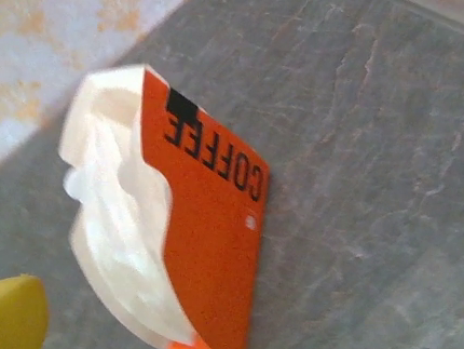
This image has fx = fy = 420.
Operator: To stop the white filters at [112, 207] from being pushed sideways into the filter pack at [215, 251], which side of the white filters at [112, 207] should a stopper go on, right or left, as the camera sees it?
Robot: Right
Operator: Is the filter pack at [215, 251]'s center x pixel coordinate less than the white filters at [112, 207]'s?
Robot: No
